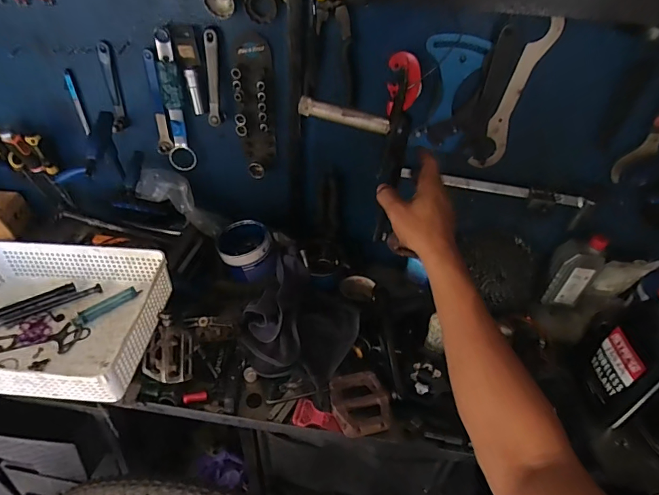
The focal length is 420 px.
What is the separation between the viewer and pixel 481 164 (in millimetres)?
781

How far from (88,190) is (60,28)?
334mm

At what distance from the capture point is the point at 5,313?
713mm

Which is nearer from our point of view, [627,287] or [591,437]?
[591,437]

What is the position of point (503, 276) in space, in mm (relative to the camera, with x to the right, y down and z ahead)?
(355, 59, 851)

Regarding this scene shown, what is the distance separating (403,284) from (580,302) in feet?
1.290

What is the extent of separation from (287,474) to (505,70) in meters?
0.830

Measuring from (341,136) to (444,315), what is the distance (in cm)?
44.8

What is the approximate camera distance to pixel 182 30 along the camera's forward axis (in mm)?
706

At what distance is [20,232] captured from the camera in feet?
3.164

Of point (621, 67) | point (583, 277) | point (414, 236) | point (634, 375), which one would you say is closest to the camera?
point (414, 236)

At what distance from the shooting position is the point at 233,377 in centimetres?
70.5

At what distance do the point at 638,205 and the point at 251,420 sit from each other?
795 millimetres

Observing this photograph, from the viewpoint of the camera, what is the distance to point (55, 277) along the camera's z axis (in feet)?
2.519

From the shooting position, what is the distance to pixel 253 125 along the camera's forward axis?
792 millimetres

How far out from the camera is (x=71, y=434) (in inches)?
31.57

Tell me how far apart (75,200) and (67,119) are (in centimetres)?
20.6

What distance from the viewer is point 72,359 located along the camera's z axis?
0.648 m

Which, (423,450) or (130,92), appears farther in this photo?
(130,92)

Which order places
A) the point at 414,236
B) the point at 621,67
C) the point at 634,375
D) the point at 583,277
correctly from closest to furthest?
the point at 414,236 → the point at 634,375 → the point at 621,67 → the point at 583,277

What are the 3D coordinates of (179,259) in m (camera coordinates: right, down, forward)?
(-0.304, 0.024, 0.845)

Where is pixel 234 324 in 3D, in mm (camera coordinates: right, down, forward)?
(-173, 141, 765)

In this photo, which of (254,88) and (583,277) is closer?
(254,88)
